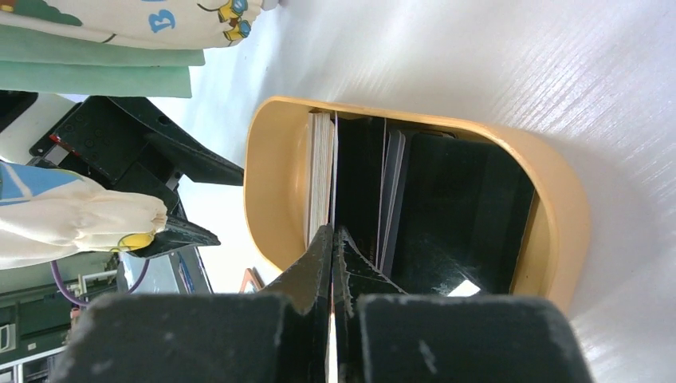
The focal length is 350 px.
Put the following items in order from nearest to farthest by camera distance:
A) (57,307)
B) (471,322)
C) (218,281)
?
(471,322) → (218,281) → (57,307)

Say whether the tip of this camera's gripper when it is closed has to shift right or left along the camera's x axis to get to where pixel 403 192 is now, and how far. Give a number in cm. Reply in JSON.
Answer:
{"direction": "right", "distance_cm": 3.4}

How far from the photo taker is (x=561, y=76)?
12.5 centimetres

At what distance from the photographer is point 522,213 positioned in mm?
133

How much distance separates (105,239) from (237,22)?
0.17m

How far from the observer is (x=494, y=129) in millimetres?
112

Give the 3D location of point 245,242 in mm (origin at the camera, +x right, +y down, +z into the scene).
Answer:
(-91, 49, 344)

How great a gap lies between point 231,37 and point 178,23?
0.04 meters

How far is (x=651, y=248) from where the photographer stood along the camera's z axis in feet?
0.36

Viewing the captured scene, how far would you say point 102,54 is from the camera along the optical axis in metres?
0.21

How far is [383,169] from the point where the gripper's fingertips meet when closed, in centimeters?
3.9

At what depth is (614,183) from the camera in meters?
0.12

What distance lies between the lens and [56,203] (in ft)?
0.44

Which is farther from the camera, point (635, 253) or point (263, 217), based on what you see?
point (263, 217)

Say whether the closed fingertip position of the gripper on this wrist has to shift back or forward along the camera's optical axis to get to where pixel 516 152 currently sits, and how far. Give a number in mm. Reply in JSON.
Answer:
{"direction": "back", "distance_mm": 49}

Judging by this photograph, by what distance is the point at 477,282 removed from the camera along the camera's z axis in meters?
0.15

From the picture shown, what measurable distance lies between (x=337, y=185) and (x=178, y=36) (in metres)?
0.14

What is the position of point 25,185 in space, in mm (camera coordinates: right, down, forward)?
(-126, -3, 138)

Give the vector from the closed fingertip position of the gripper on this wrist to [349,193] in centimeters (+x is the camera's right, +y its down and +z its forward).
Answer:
(0.8, -1.6, 1.1)

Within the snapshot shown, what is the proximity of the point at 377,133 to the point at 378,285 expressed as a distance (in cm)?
9.3

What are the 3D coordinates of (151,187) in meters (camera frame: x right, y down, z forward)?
(-0.150, -0.005, 0.278)

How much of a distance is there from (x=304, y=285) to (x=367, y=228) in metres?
0.08

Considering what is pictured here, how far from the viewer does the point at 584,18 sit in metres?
0.12

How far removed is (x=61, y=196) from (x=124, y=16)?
103 millimetres

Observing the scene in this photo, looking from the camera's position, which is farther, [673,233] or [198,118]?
[198,118]

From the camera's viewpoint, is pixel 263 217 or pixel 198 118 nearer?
pixel 263 217

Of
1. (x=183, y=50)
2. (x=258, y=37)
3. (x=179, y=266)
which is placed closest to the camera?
(x=183, y=50)
